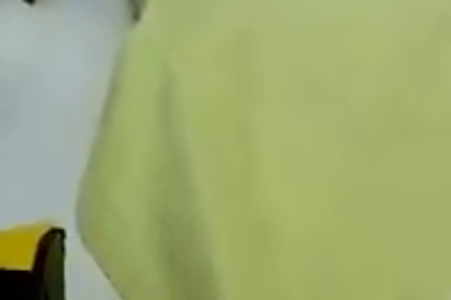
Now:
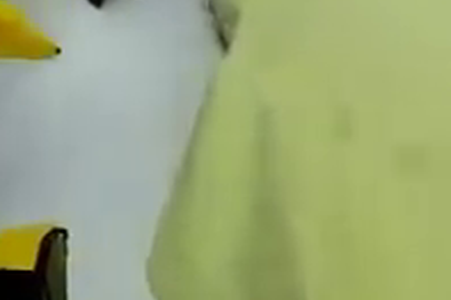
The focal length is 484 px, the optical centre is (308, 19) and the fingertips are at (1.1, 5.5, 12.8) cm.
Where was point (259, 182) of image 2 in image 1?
[175, 141]
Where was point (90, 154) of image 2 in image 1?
[25, 130]
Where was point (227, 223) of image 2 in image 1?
[144, 174]
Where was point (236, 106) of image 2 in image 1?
[153, 80]
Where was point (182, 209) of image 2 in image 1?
[104, 167]
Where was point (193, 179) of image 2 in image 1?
[114, 142]
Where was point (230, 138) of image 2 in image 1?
[148, 108]
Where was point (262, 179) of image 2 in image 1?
[177, 139]
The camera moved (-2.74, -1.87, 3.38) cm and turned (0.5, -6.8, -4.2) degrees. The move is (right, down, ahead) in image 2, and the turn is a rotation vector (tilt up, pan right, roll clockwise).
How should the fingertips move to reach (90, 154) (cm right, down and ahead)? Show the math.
Match in image 1: (25, 130)
Lens distortion: noticeable, but triangulation still works here
With the camera's turn undone = (25, 130) rotated by (-0.5, 6.8, 4.2) degrees = (90, 110)
Parallax in y = 110 − 154 = -44 px
Pixels from centre = 110 − 19 = 91 px
Depth = (focal length × move down − pixels from centre × move ahead) / parallax = (484 × (-1.87) − 91 × 3.38) / (-44) = (-905.08 − 307.58) / (-44) = -1212.66 / (-44) = 27.6 cm
Right of the camera ≈ -13.9 cm
Down from the camera ≈ 8.5 cm
Offset = (right, down, depth) − fingertips = (-13.9, 8.5, 27.6) − (1.1, 5.5, 12.8) = (-15.0, 3.0, 14.8) cm
Between the fingers? no
